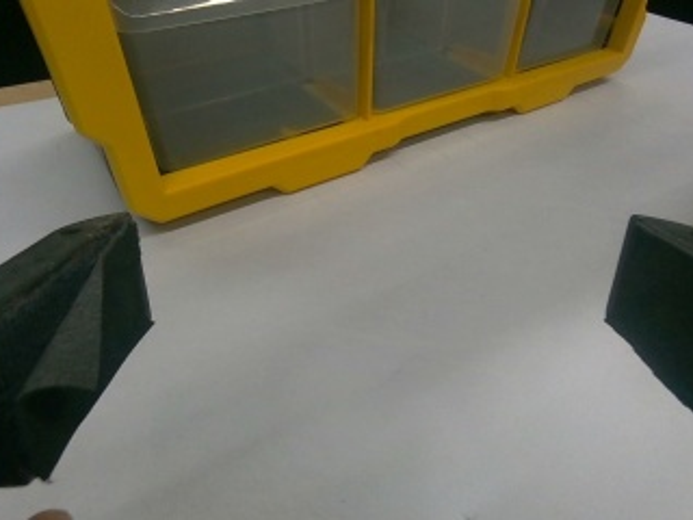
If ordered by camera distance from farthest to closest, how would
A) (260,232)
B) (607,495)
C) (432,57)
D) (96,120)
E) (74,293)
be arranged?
(432,57), (260,232), (96,120), (607,495), (74,293)

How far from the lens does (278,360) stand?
180 mm

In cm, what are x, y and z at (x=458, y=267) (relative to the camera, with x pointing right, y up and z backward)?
(5.2, -0.4, -21.9)

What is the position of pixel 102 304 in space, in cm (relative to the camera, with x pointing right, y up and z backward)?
(-3.8, -0.7, -7.4)

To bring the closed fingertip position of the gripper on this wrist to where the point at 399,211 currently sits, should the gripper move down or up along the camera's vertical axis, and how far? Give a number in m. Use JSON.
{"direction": "up", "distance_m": 0.022}

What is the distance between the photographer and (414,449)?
153 millimetres

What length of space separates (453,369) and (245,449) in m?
0.080

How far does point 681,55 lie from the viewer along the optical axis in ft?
1.453

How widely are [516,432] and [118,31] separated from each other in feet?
0.682

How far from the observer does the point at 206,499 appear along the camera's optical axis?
0.141 m

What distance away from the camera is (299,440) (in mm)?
156

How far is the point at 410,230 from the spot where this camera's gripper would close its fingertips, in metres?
0.135

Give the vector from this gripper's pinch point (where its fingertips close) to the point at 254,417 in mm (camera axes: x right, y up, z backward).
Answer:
(-39, -58, -54)

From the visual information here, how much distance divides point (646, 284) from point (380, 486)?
9.9 centimetres

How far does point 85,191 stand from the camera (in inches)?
10.31

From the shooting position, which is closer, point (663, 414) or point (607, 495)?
point (607, 495)

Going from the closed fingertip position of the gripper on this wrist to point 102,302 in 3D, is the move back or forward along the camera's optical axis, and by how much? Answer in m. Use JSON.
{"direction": "back", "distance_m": 0.034}

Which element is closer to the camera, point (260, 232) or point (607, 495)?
point (607, 495)

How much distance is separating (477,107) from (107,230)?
286mm

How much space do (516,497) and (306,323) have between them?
0.097m

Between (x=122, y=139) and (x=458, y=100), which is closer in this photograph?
(x=122, y=139)

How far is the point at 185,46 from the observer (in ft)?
0.653

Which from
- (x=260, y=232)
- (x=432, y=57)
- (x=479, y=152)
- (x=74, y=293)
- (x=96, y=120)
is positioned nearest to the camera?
(x=74, y=293)

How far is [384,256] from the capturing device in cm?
22.5

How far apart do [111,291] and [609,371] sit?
0.175m

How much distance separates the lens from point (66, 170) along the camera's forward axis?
0.918 ft

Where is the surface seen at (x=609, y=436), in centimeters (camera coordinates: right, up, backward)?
(8.9, -6.0, -15.6)
